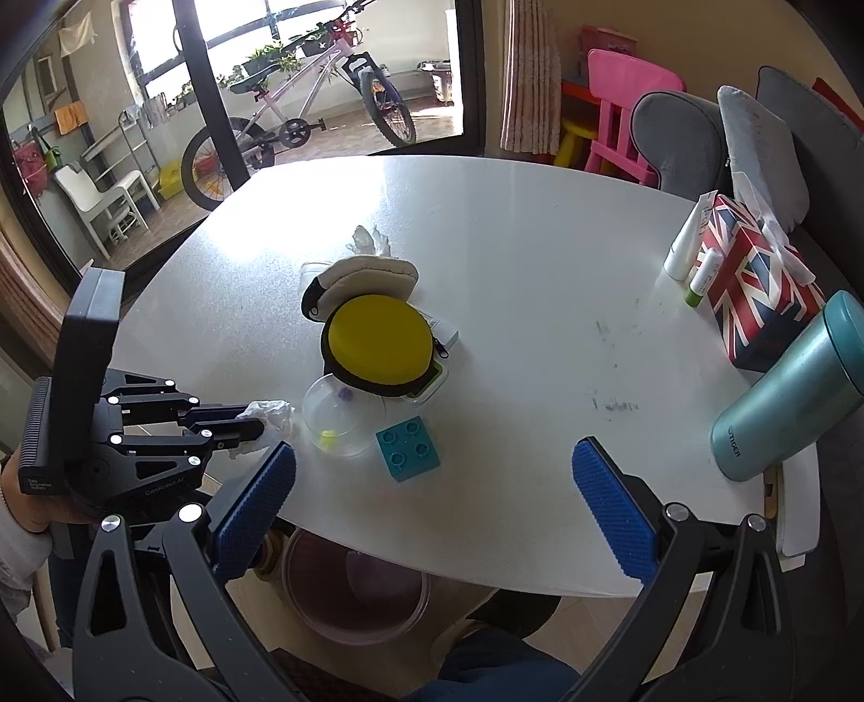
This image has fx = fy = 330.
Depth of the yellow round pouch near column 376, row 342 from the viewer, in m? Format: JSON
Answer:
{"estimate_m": 0.210}
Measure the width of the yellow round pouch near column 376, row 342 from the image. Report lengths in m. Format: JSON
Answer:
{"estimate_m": 0.074}
